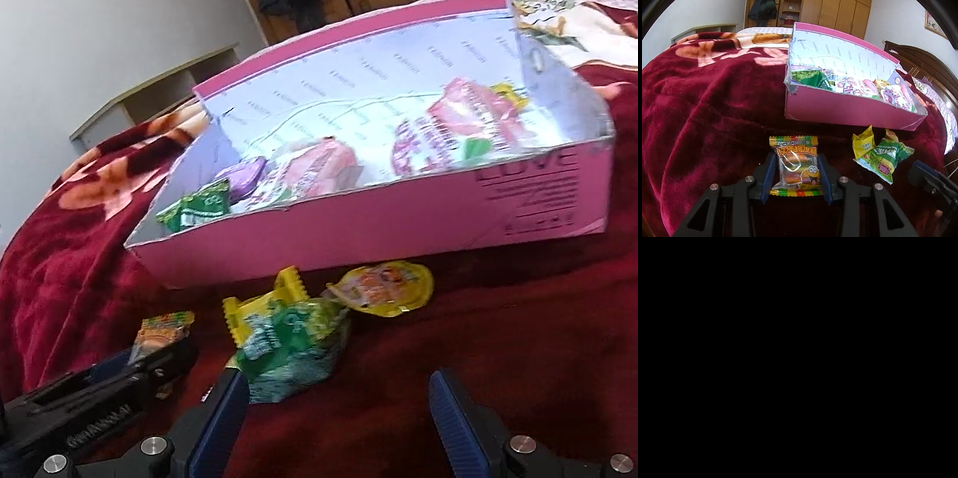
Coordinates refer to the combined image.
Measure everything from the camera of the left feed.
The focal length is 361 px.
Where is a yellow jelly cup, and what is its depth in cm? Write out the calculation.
Pixel: (387, 289)
Opposite edges: (336, 299), (434, 281)
Apparent size = √((434 - 336)² + (299 - 281)²) = 100 px
True size ≈ 4.7 cm
Depth = focal length · true size / apparent size = 361 · 4.7 / 100 = 17.0 cm
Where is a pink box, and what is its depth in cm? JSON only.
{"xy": [370, 233], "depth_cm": 16.3}
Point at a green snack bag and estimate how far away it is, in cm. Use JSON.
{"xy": [294, 351], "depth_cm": 14.0}
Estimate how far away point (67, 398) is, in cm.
12.6
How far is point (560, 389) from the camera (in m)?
0.103
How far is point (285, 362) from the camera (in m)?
0.143
